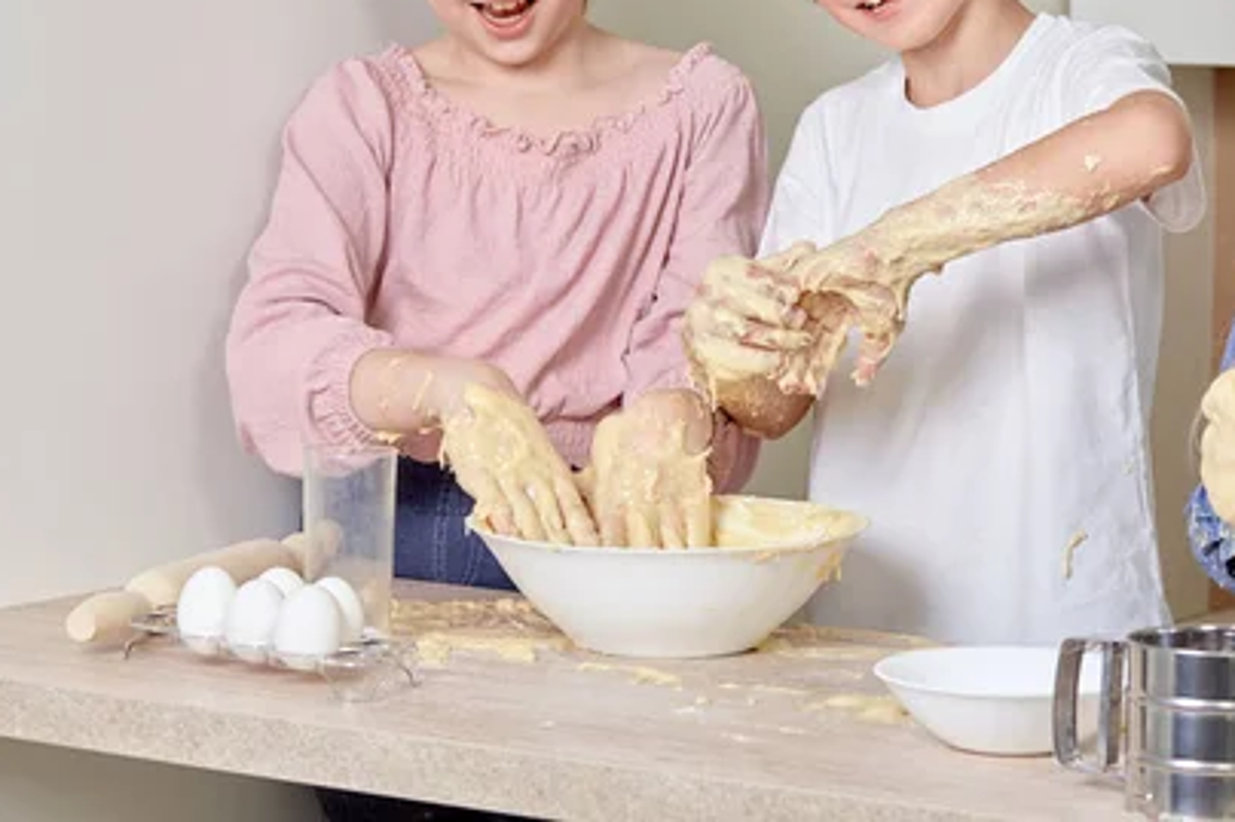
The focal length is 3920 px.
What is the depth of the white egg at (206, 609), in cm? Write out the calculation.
Edge pixels: (213, 565), (193, 650)
Physical size: about 4.9 cm
Size in the image = sqrt((213 - 193)^2 + (650 - 565)^2) = 87 px
Distance from the camera = focal length * physical size / size in the image = 3920 * 4.9 / 87 = 220.8 cm
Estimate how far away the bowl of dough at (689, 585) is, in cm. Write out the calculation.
Edge pixels: (497, 562), (862, 522)
Physical size: about 20.7 cm
Size in the image = sqrt((862 - 497)^2 + (562 - 522)^2) = 367 px
Distance from the camera = focal length * physical size / size in the image = 3920 * 20.7 / 367 = 221.1 cm
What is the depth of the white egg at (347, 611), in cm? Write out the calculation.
Edge pixels: (329, 575), (359, 641)
Physical size: about 4.0 cm
Size in the image = sqrt((359 - 329)^2 + (641 - 575)^2) = 72 px
Distance from the camera = focal length * physical size / size in the image = 3920 * 4.0 / 72 = 217.8 cm
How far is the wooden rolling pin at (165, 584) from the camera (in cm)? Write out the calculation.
Edge pixels: (65, 633), (303, 538)
Physical size: about 14.9 cm
Size in the image = sqrt((303 - 65)^2 + (633 - 538)^2) = 256 px
Distance from the camera = focal length * physical size / size in the image = 3920 * 14.9 / 256 = 228.2 cm
